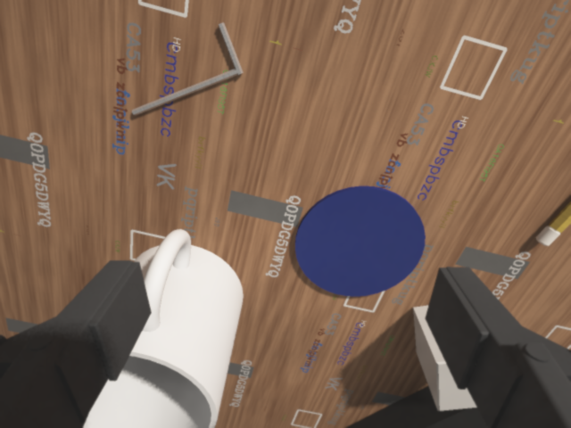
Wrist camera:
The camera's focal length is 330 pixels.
distance gripper fingertips→the hex key at (202, 84)? (in millimetres) Digits only. 127
Along the line the hand is pointing, how far ahead of the fingertips does the mug at (177, 342) lie? (in millimetres) Digits only. 31
How far must the jaws travel forward to reach the level of the coaster at (359, 241)? (in millimetres) Digits only. 103
To center the gripper on the mug at (177, 342), go left or right? left
